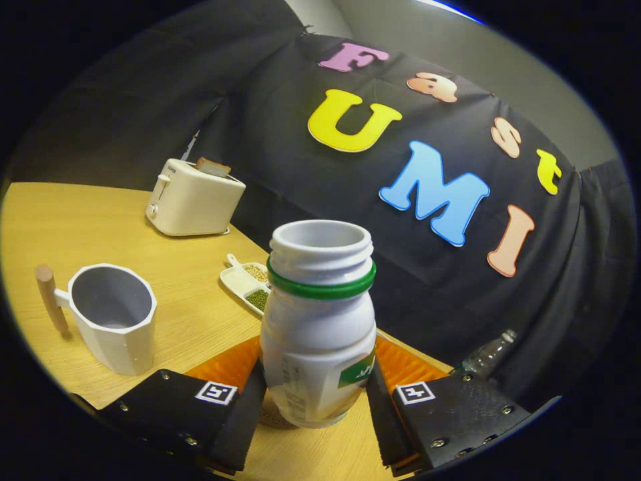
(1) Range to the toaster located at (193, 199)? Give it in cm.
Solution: Roughly 47 cm
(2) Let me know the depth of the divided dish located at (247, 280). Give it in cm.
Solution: Roughly 42 cm
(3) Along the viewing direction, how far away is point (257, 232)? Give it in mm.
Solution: Roughly 845 mm
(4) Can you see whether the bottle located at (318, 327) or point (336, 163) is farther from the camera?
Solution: Point (336, 163)
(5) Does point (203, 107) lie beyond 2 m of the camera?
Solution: Nope
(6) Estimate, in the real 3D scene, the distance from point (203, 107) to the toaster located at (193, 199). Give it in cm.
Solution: Roughly 86 cm
